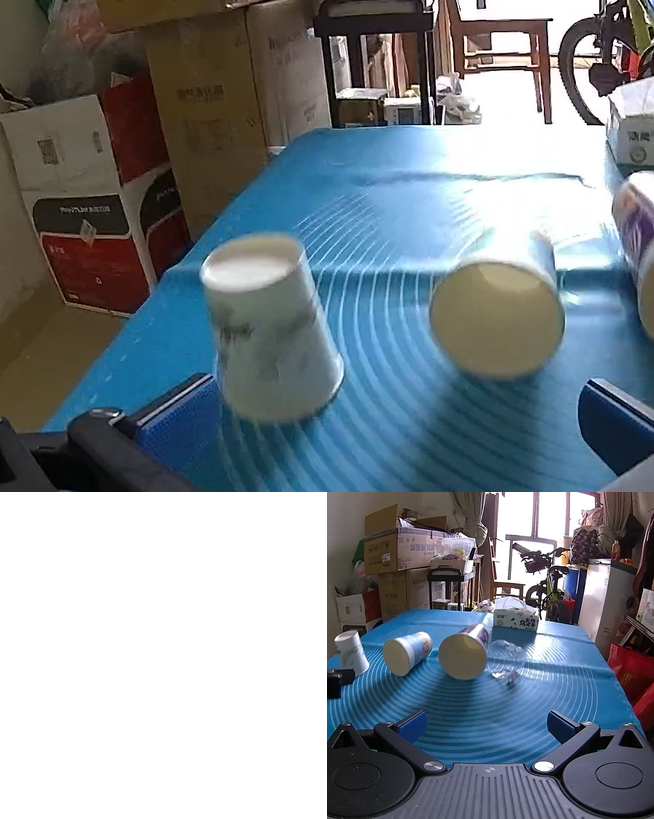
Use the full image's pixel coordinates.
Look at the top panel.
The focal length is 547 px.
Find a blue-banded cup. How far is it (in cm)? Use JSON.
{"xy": [498, 314], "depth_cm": 26.0}
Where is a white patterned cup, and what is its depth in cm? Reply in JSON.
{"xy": [268, 332], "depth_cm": 24.4}
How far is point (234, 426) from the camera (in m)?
0.263
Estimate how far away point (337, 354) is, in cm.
29.2
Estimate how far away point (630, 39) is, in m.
1.389
